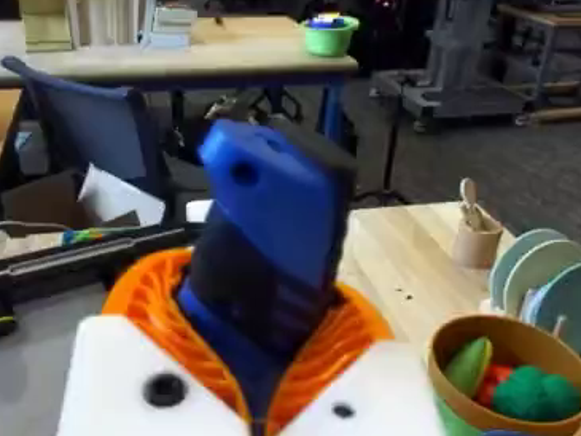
[request] Is the distance from the camera to the point at (x=510, y=2) greater than the distance to the point at (x=430, y=298)? (Y/N)
[reply] Y
[request] For this image, determine the depth of the point at (x=34, y=58). Use m.
[reply] Around 1.95 meters
[request] how far apart the point at (x=80, y=5) and the point at (x=144, y=363)
Use m.
[reply] Around 2.23 meters
[request] Give me the range from the camera to the point at (x=142, y=101). Use m.
[reply] Around 1.30 meters
[request] What's the camera's distance to the point at (x=468, y=107)? Use m.
[reply] Around 3.86 meters
[request] Can you tell how far the point at (x=144, y=363) is from the camera? Use m.
[reply] Around 0.14 meters
